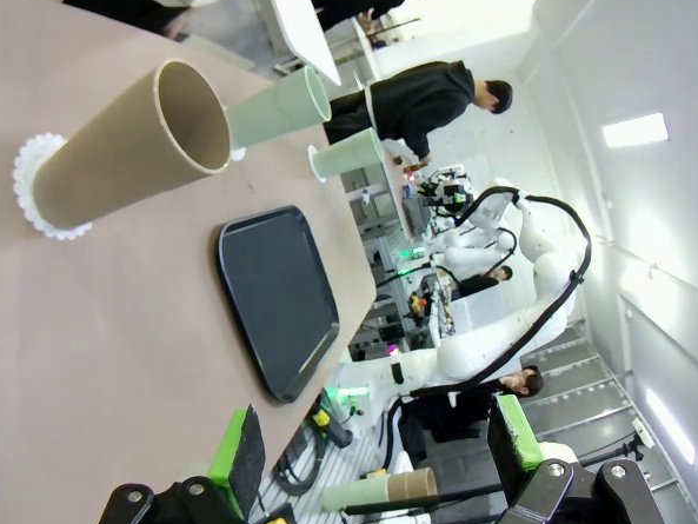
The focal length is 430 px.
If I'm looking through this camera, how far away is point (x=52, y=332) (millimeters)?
Point (x=52, y=332) sits about 273 millimeters away.
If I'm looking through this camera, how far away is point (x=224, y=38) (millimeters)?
Point (x=224, y=38) sits about 2465 millimeters away.
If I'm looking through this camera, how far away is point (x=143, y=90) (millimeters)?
Point (x=143, y=90) sits about 229 millimeters away.
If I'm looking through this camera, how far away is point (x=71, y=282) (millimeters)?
Point (x=71, y=282) sits about 304 millimeters away.
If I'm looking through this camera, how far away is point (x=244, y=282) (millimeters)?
Point (x=244, y=282) sits about 571 millimeters away.
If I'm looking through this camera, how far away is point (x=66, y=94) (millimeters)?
Point (x=66, y=94) sits about 331 millimeters away.
